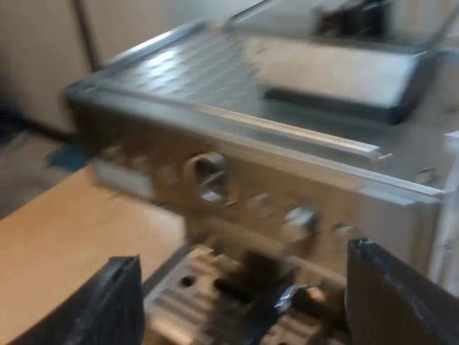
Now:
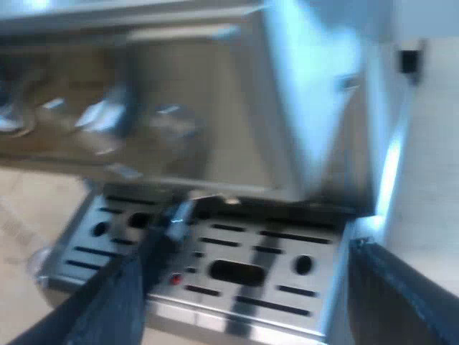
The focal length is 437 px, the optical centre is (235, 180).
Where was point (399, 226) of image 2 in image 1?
out of view
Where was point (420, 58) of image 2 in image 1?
out of view
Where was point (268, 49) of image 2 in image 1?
[436, 220]
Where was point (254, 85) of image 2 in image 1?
[417, 234]
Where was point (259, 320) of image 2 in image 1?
out of view
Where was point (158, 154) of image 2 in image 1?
[319, 250]
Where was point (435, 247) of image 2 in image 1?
out of view
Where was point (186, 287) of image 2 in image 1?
out of view
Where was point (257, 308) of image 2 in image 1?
out of view
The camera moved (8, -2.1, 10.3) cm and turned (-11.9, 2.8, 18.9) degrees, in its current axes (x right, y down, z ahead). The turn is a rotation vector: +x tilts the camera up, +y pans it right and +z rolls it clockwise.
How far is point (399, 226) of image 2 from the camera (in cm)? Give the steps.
In image 1: out of view, so can't triangulate
Depth ≈ 42.5 cm
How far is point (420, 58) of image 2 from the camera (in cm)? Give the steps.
In image 1: out of view, so can't triangulate
Depth ≈ 51.4 cm
